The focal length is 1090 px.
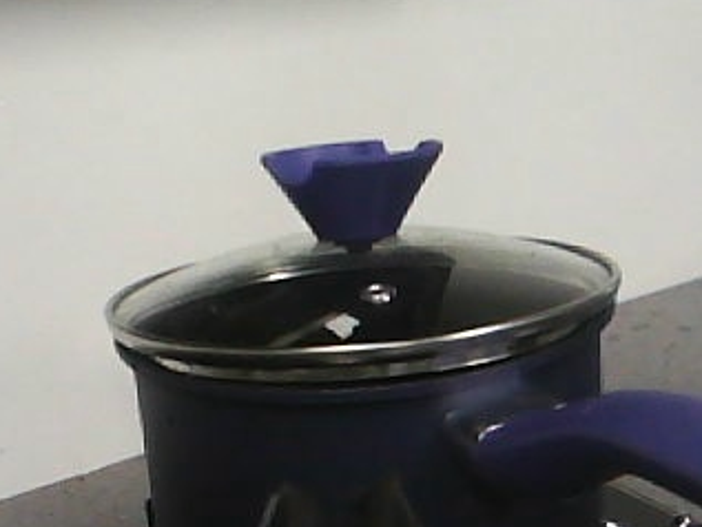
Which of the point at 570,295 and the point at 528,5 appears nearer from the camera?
the point at 570,295

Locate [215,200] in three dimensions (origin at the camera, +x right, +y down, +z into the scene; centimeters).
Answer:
(-7.6, -3.6, 61.5)

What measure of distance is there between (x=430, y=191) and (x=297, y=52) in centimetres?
12.8

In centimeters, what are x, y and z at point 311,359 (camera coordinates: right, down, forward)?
(-1.1, 2.6, 29.3)

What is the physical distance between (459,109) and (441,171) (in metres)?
0.040

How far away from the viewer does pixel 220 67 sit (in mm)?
600

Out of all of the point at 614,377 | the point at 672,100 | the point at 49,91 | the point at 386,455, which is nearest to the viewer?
the point at 386,455

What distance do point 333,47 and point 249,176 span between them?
3.54 inches

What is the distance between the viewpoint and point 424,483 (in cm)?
29.7

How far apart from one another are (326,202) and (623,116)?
18.39 inches

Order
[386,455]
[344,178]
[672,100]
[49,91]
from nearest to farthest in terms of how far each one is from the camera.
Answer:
[386,455]
[344,178]
[49,91]
[672,100]

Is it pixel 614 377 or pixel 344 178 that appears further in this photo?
pixel 614 377

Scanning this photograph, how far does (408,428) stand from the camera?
29.1 centimetres

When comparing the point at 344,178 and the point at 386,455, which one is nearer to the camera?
the point at 386,455

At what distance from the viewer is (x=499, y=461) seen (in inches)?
11.05

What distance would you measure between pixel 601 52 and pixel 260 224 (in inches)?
10.76

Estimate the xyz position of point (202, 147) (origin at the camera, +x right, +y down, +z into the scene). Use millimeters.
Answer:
(-82, -65, 604)

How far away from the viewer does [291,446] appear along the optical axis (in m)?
0.296

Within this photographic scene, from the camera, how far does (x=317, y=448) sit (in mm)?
295

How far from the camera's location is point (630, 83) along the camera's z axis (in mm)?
758

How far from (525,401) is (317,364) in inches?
2.30

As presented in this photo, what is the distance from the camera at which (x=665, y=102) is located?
0.780m

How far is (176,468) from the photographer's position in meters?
0.317
